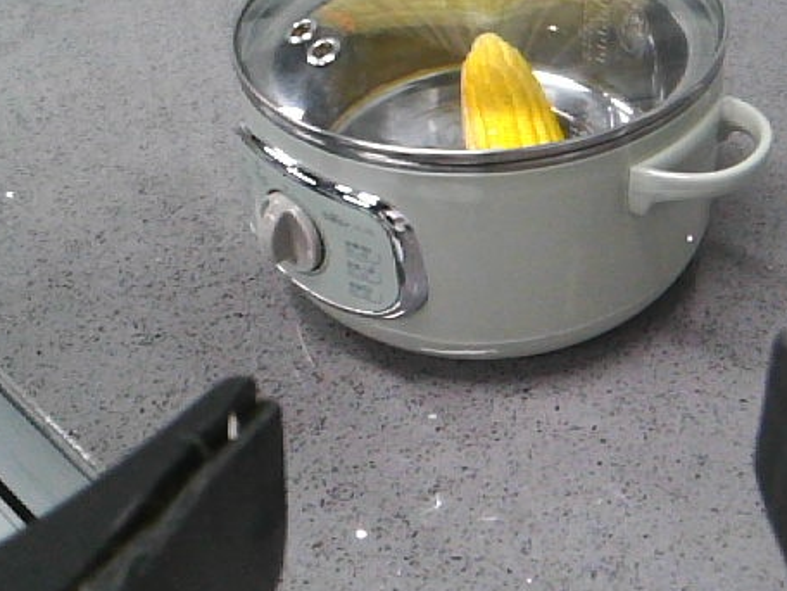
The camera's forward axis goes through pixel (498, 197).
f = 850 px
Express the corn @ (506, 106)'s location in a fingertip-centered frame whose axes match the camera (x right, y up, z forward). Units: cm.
(0.1, 7.9, 31.9)
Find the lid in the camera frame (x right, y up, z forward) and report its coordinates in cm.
(8.2, 9.7, 45.4)
